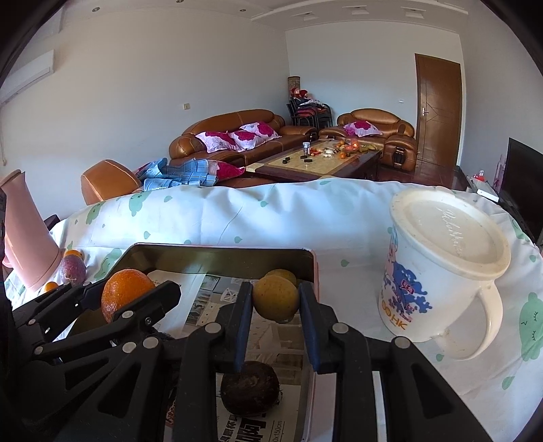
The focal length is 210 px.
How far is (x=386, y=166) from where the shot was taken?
2.582 metres

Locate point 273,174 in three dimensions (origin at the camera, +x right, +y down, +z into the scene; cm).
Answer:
(-0.5, -41.2, 139.6)

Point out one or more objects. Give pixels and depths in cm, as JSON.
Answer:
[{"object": "lidded mug", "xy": [441, 272], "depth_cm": 8.2}, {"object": "small yellow fruit", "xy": [276, 298], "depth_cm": 10.5}]

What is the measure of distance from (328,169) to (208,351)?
4.785 feet

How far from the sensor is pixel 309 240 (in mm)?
210

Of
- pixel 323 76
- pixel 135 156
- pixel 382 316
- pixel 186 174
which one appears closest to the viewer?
pixel 382 316

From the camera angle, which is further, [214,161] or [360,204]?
[214,161]

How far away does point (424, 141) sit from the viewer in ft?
9.224

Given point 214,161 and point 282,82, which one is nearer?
point 214,161

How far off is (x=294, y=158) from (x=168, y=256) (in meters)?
1.605

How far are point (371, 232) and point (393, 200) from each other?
0.264ft

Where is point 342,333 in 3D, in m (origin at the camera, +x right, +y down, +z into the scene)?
(0.026, 0.038, 0.071)

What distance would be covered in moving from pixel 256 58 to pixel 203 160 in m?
2.928

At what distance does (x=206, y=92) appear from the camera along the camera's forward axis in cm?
239.6

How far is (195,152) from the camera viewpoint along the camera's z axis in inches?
85.90

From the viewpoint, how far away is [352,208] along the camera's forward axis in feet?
0.686

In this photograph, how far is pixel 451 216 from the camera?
0.368 feet

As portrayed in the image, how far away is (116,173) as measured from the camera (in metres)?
1.001
